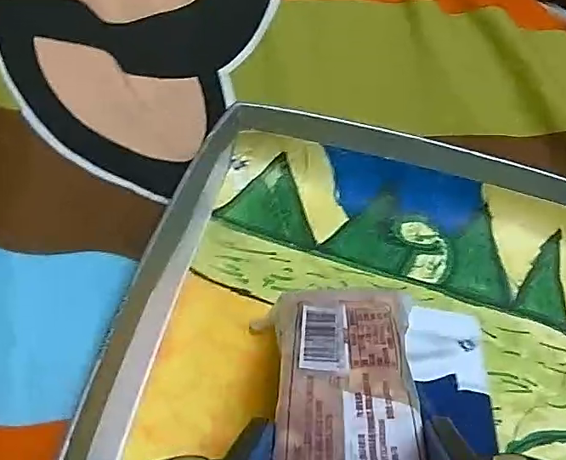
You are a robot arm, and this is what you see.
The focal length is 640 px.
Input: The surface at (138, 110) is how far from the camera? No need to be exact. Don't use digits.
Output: ten inches
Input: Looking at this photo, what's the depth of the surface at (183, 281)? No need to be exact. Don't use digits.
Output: nine inches
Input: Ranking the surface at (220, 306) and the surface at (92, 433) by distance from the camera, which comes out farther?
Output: the surface at (220, 306)
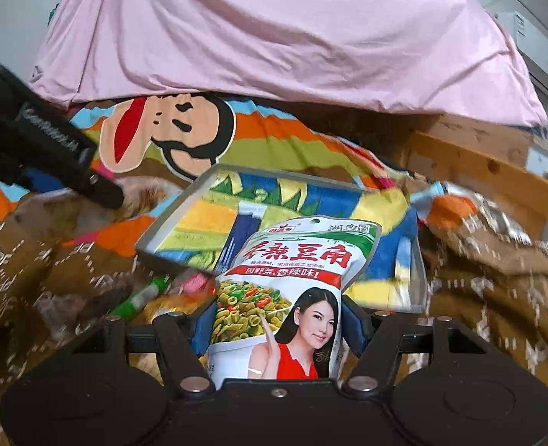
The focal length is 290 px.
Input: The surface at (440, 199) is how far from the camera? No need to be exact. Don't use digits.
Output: sixteen inches
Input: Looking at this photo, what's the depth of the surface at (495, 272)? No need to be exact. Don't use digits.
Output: ten inches
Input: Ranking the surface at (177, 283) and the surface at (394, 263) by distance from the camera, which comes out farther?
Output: the surface at (394, 263)
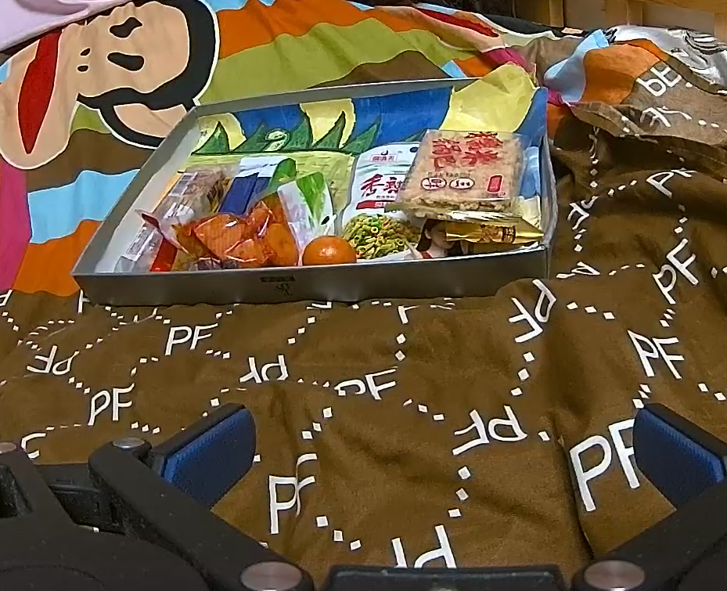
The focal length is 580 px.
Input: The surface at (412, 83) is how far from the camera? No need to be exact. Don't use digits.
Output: twenty inches
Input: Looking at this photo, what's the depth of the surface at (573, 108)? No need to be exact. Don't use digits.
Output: sixteen inches
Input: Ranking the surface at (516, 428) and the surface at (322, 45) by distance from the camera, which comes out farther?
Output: the surface at (322, 45)
